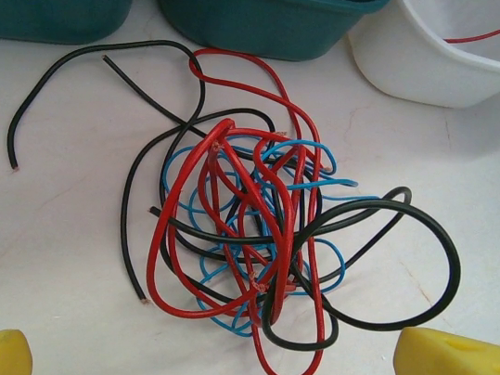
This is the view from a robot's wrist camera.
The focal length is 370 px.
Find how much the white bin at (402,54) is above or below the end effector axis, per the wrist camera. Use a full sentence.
In the tool frame, the up-or-down offset from the tool line to the white bin at (402,54) is 6.2 centimeters up.
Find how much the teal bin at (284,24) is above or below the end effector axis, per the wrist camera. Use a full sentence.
In the tool frame, the up-or-down offset from the tool line to the teal bin at (284,24) is 8.0 centimeters up.
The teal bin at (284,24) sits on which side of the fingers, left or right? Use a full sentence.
The teal bin at (284,24) is positioned to the gripper's right.
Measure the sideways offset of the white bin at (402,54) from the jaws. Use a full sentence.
The lateral offset of the white bin at (402,54) from the gripper fingertips is 14.0 centimeters to the right.
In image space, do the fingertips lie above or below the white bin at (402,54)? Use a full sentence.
The fingertips appear below the white bin at (402,54) in the photo.
